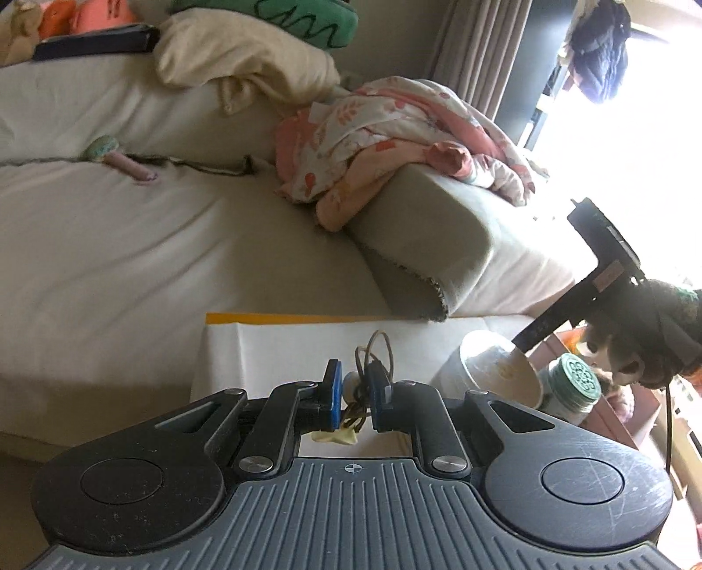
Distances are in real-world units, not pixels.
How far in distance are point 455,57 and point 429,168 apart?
0.460 m

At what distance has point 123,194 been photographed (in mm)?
504

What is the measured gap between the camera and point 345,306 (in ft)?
1.570

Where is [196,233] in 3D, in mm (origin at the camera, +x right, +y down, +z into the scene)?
(-254, -89, 490)

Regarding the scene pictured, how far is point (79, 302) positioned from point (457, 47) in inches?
38.69

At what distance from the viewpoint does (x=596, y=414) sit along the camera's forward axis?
0.284 metres

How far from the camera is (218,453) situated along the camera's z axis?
0.067 meters

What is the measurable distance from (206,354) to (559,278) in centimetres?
54.5

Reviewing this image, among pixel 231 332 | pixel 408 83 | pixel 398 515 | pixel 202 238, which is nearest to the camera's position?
pixel 398 515

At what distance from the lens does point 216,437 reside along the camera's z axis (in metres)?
0.069

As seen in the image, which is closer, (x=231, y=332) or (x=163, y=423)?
(x=163, y=423)

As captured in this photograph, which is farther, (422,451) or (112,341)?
(112,341)

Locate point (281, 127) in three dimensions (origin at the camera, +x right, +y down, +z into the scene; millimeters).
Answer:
(-171, -394, 725)

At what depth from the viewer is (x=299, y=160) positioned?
676mm

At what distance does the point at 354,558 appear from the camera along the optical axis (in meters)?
0.037

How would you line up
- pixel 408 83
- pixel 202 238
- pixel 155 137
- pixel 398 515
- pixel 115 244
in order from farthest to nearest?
pixel 155 137 → pixel 408 83 → pixel 202 238 → pixel 115 244 → pixel 398 515

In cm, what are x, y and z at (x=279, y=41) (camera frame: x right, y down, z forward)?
(-16.8, -57.7, 59.5)

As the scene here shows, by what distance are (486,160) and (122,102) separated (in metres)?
0.839

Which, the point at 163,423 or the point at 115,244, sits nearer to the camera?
the point at 163,423

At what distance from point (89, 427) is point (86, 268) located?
0.732ft

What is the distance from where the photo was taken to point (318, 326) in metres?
0.340

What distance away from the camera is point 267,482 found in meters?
0.054

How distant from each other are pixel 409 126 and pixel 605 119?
7.592 feet
